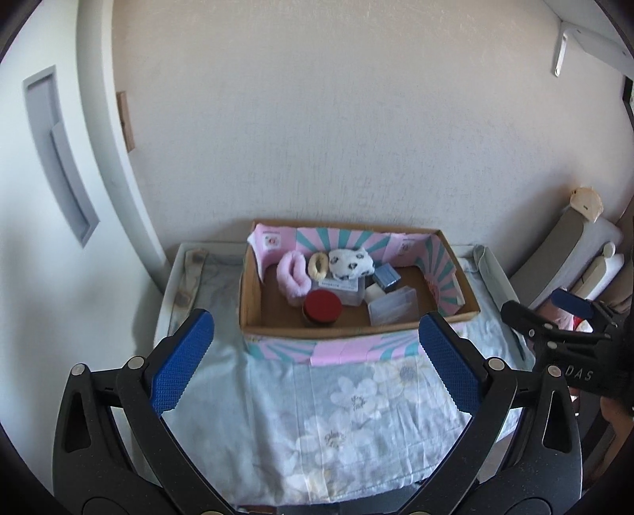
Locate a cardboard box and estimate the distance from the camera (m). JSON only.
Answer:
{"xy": [470, 307], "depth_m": 0.317}

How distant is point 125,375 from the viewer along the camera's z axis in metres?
0.053

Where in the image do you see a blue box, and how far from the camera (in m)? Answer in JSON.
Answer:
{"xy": [386, 275], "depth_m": 0.407}

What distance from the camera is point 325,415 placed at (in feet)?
0.924

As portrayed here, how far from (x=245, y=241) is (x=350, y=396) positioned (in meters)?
0.287

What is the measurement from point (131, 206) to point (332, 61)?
294 millimetres

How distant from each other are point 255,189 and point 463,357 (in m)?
0.310

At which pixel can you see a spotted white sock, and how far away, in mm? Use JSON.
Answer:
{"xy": [352, 262], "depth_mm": 387}

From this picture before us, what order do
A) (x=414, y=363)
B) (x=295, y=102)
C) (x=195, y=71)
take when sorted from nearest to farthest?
(x=195, y=71), (x=295, y=102), (x=414, y=363)

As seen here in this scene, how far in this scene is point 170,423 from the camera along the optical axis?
22.6 centimetres

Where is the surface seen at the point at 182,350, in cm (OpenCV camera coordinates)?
(-5.0, 3.5, 7.6)

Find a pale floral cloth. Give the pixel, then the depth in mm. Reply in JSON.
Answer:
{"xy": [337, 416], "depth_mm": 282}

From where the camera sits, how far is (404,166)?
0.329 metres

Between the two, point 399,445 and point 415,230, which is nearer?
point 399,445

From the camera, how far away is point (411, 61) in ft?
0.690

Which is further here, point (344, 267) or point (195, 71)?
point (344, 267)

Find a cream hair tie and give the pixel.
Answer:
(318, 265)

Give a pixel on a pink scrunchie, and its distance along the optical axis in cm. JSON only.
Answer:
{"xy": [292, 275], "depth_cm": 37.5}

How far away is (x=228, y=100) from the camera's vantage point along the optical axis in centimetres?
21.3

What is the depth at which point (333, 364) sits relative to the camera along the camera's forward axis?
33.5 cm

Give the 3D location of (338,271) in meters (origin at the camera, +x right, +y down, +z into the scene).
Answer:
(0.034, 0.025, 0.385)

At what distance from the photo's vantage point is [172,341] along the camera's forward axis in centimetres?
7.5

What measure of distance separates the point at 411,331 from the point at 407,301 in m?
0.088
